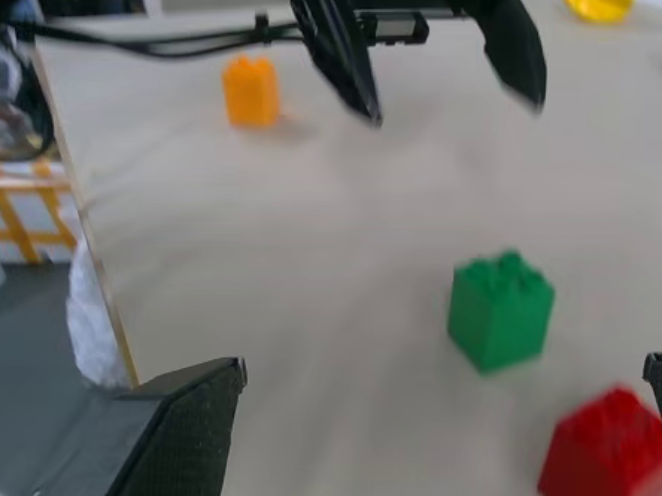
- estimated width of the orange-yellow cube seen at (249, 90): 3.9 centimetres
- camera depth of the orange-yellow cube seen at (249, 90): 42.0 centimetres
